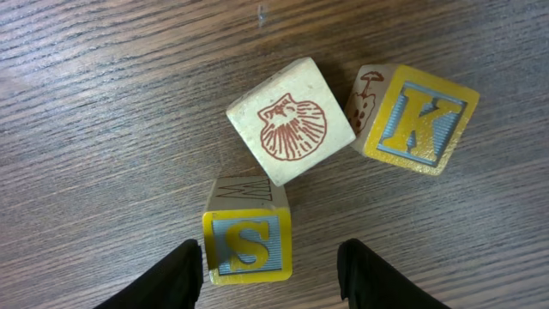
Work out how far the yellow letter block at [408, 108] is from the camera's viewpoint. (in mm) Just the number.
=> 85
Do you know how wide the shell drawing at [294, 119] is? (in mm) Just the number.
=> 21
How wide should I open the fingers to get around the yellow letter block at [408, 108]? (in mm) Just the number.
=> 39
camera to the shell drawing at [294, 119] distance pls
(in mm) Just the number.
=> 84
